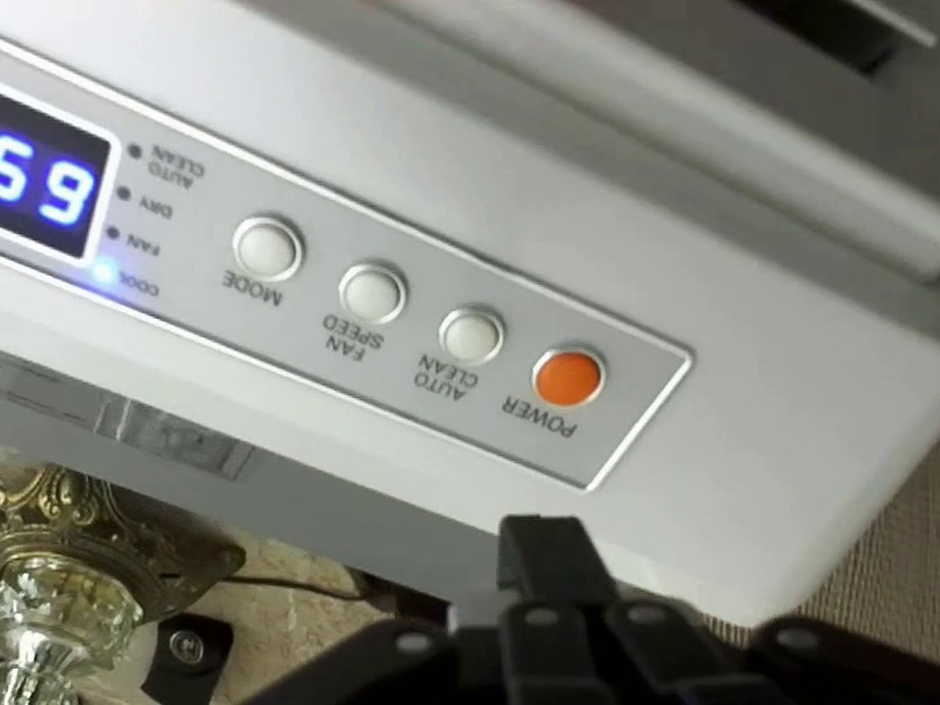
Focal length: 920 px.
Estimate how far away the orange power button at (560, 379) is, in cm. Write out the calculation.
Actual size ~ 1.7 cm
Edge pixels: (534, 379), (602, 379)
Size in the image = 602 - 534 = 68 px
Distance from the camera = focal length * actual size / size in the image = 920 * 1.7 / 68 = 23.0 cm
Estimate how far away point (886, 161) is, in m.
0.20
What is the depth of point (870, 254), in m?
0.22
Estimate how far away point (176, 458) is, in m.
0.33
